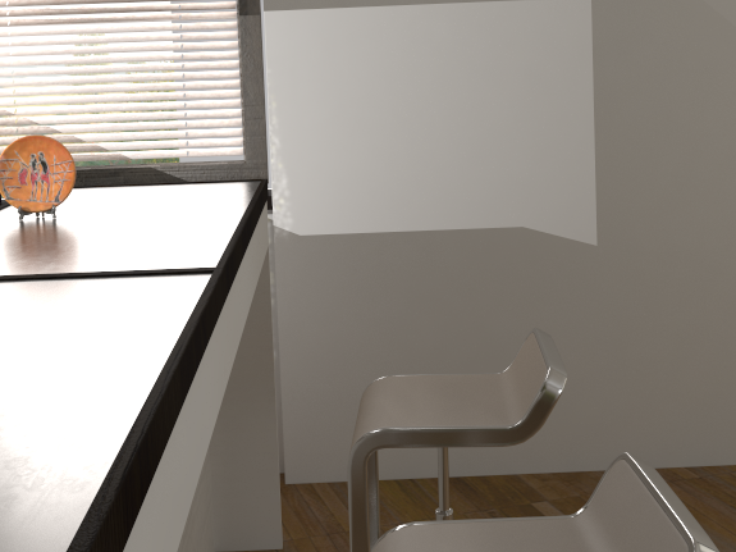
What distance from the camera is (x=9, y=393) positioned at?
3.95 ft

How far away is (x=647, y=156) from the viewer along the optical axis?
387 cm

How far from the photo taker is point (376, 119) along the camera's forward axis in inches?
150

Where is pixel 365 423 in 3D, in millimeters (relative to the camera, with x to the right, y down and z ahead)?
(-6, 303, 2364)

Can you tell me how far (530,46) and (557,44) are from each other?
9cm

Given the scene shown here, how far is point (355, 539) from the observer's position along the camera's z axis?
7.61 ft

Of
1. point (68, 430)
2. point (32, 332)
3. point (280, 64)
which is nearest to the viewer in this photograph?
point (68, 430)

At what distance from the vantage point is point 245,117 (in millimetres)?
4057

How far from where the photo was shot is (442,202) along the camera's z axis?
387 centimetres

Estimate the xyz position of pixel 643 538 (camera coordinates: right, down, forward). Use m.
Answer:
(0.38, 0.36, 1.58)

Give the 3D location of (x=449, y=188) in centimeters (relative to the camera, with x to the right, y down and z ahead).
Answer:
(28, -30, 387)

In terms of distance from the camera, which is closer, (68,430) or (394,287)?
(68,430)

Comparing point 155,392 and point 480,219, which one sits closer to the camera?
point 155,392

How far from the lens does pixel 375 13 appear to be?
375 centimetres

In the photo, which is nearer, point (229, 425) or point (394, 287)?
point (229, 425)

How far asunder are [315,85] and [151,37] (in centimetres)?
68

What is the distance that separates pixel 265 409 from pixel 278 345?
2.15 feet

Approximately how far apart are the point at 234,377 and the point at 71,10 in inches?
60.5

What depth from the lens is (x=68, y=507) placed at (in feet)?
2.92

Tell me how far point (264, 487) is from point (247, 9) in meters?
1.67

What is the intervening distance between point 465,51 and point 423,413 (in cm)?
177

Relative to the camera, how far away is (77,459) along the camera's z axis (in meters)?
1.00

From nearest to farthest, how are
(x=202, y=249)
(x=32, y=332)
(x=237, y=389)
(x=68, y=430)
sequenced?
(x=68, y=430), (x=32, y=332), (x=202, y=249), (x=237, y=389)
